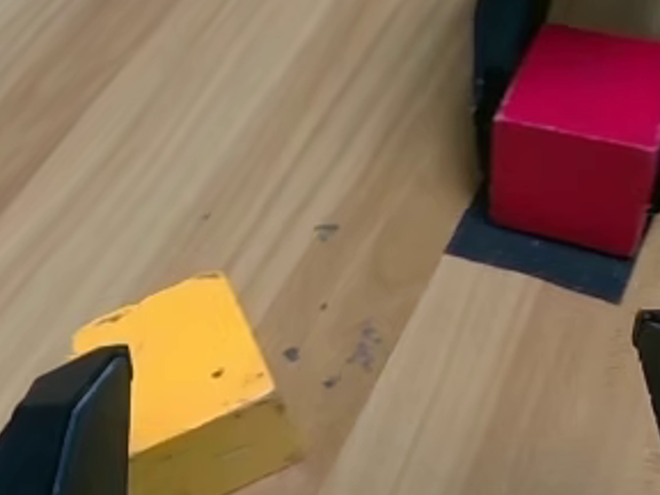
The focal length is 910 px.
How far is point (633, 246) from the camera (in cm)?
23.7
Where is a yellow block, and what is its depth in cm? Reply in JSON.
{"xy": [211, 427], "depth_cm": 19.5}
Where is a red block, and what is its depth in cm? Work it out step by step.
Location: (583, 122)
Endpoints: (554, 236), (604, 34)
Span in the image = √((604 − 554)² + (236 − 34)²) = 208 px
True span ≈ 5.3 cm
Depth = focal length × true span / span in the image = 910 × 5.3 / 208 = 23.2 cm
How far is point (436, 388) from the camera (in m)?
0.23
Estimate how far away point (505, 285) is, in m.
0.24
